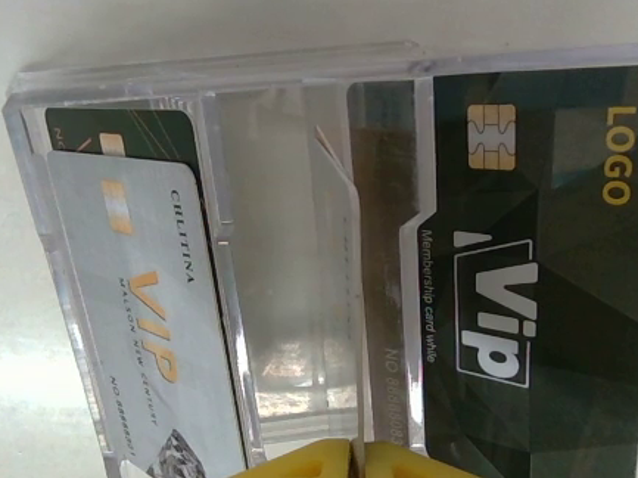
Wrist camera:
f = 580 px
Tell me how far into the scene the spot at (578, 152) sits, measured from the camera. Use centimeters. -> 9.0 centimeters
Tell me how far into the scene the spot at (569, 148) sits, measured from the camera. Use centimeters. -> 9.0 centimeters
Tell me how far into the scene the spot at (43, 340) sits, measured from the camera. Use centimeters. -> 15.8 centimeters
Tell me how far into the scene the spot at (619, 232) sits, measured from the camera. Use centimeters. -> 9.0 centimeters
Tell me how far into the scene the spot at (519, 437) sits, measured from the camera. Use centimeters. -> 11.2 centimeters
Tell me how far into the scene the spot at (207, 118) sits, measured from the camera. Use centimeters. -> 9.9 centimeters
